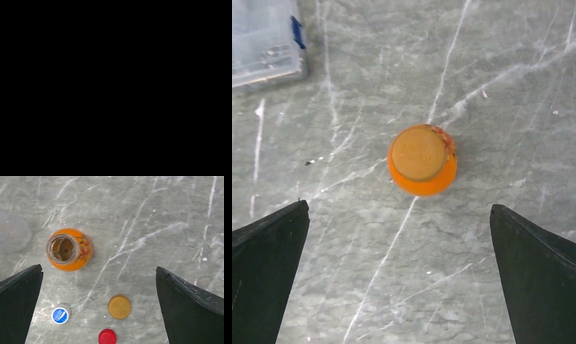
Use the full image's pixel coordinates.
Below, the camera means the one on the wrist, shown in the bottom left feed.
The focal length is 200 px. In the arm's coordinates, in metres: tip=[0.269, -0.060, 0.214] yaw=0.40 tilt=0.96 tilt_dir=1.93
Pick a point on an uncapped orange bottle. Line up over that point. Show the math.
Uncapped orange bottle: at (69, 250)
Spot straight below the gripper: (96, 265)
Error right in the image ≈ -0.036 m
Error up in the image ≈ 0.020 m
Image right, in the arm's axes = (cos(yaw), sin(yaw)) = (cos(0.40), sin(0.40)) = (0.921, 0.389)
Image up, in the arm's axes = (-sin(yaw), cos(yaw)) = (-0.389, 0.921)
Move = error right × image right + error up × image up = -0.036 × (0.921, 0.389) + 0.020 × (-0.389, 0.921) = (-0.041, 0.004) m
New position = tip + move = (0.269, -0.060) + (-0.041, 0.004) = (0.228, -0.056) m
Length of the move = √((-0.041)² + 0.004²) = 0.041 m
Already lined up (within 0.02 m)? 0.041 ≥ 0.02, so no
